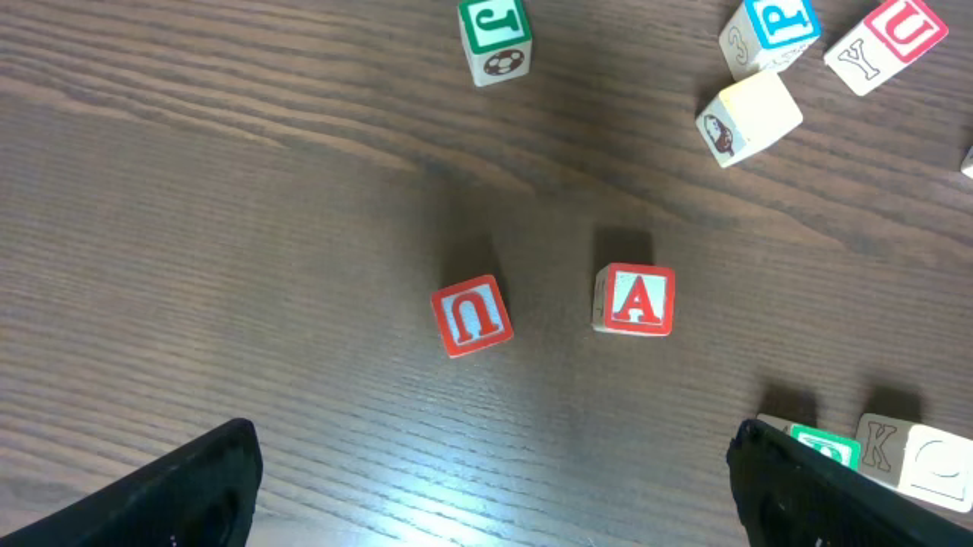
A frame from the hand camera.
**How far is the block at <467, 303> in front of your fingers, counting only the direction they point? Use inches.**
4.7

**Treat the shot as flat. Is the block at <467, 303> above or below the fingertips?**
above

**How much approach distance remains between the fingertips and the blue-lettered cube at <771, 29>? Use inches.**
7.5

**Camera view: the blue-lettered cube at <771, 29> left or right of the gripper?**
right

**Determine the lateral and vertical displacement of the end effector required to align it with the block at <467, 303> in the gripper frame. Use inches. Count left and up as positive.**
[0.4, -1.4]

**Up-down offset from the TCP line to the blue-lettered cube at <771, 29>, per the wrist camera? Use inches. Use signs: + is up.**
2.9

